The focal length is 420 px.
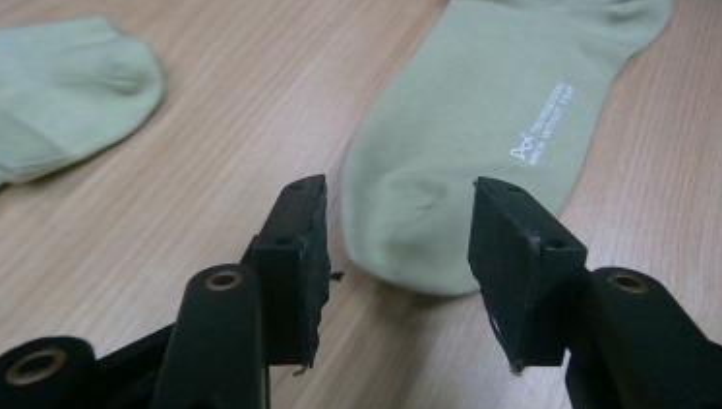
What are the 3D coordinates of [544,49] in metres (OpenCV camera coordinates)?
(0.079, -0.067, 0.179)

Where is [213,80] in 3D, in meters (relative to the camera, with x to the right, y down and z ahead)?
(-0.062, -0.053, 0.177)

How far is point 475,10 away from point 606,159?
0.090m

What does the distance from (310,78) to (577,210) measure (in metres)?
0.116

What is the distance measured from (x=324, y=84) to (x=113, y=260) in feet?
0.337

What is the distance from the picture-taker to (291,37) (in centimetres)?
18.8

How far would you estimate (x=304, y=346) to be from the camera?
0.077 meters

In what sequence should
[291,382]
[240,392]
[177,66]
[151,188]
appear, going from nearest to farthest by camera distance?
1. [240,392]
2. [291,382]
3. [151,188]
4. [177,66]

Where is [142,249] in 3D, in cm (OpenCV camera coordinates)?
(-7.4, 1.5, 14.3)

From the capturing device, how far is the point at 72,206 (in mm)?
150

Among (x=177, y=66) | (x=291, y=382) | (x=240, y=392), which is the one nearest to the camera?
(x=240, y=392)

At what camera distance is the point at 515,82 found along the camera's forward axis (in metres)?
0.171

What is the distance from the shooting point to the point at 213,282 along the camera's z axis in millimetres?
70

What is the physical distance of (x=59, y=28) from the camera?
6.99 inches

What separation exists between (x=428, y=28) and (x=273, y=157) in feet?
0.310

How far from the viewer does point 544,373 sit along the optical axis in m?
0.124

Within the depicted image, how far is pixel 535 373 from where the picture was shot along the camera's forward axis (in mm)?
124

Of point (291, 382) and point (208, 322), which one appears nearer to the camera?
point (208, 322)

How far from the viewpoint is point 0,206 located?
151mm

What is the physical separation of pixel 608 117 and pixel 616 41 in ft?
0.138

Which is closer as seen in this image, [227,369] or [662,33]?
[227,369]

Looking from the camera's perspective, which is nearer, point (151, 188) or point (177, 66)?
point (151, 188)

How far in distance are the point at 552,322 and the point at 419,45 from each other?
0.143 metres
